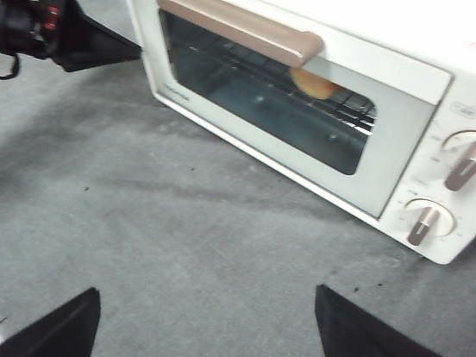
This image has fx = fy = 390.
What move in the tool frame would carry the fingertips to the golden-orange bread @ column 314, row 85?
Move the gripper 83 mm to the right, 49 mm up and 212 mm forward.
